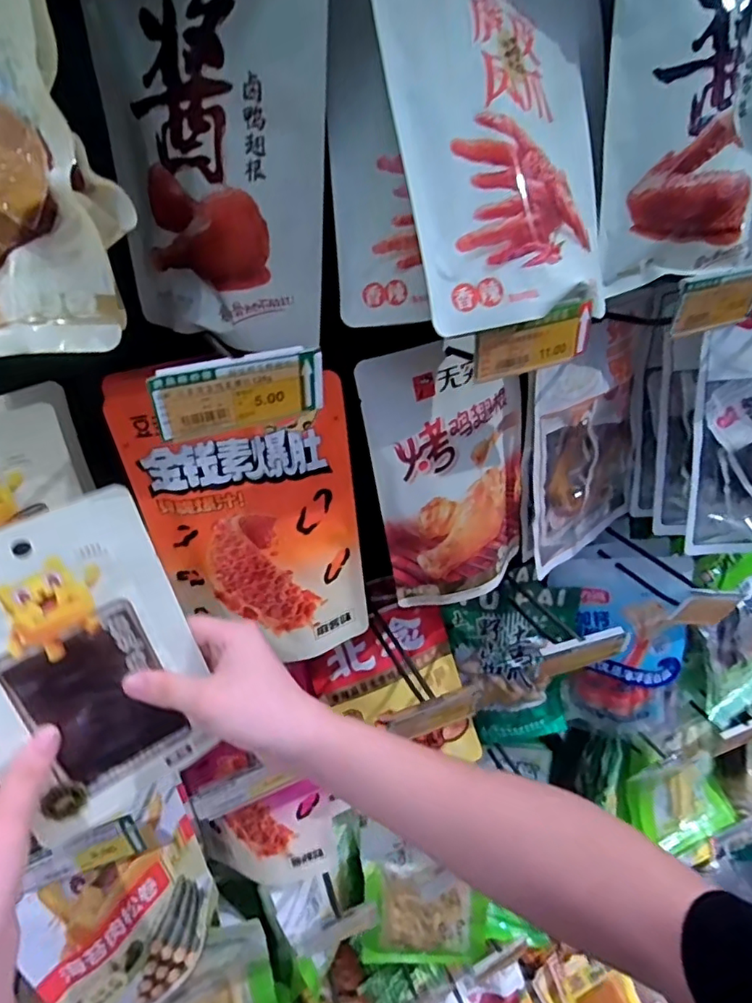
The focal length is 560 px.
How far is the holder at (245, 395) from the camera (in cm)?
31.2
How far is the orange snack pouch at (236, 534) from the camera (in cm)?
45.2
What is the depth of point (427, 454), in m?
0.497
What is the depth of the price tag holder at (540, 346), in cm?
36.8
